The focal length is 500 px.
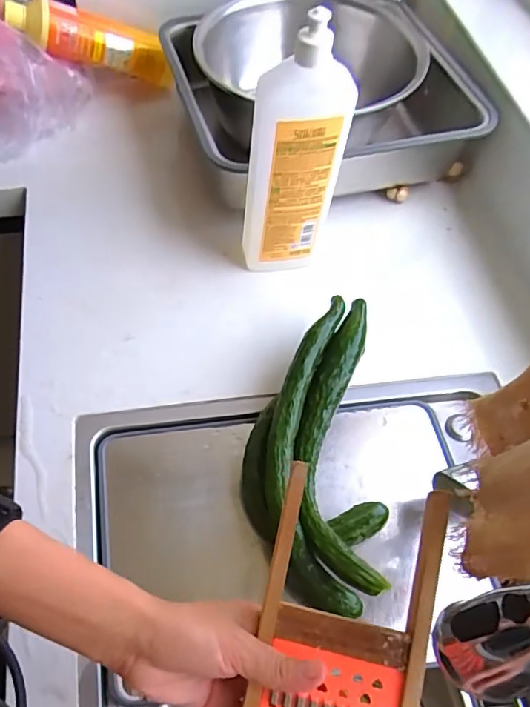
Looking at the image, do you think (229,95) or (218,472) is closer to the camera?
(218,472)

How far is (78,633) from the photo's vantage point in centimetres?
25.0

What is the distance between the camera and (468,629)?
223 millimetres

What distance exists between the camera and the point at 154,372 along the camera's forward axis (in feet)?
1.773

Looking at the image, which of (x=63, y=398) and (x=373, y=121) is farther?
(x=373, y=121)

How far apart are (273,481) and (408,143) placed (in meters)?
0.434

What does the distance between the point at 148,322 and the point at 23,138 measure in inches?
14.63

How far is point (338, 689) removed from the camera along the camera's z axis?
0.872 feet

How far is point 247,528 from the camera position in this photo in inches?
18.06

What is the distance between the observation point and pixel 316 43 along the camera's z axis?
0.484 meters

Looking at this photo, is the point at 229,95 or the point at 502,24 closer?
the point at 229,95

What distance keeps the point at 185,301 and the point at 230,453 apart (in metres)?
0.210

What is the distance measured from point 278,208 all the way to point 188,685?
1.540ft

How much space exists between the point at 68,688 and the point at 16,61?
0.759 meters

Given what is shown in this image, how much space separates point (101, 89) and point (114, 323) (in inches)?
17.60

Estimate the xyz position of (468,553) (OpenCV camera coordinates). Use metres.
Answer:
(0.130, 0.137, 0.328)

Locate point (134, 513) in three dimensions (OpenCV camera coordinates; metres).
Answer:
(-0.132, 0.163, 0.455)

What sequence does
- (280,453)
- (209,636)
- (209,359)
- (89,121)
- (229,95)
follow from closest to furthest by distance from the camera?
(209,636) < (280,453) < (209,359) < (229,95) < (89,121)

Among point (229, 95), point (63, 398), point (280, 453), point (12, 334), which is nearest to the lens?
point (280, 453)

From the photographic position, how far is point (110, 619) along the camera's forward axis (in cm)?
25.1

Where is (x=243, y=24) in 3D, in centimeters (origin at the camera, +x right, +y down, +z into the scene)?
(-4.4, -42.0, 77.9)

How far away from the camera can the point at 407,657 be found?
27.6 cm

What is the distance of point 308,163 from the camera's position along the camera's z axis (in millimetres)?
547
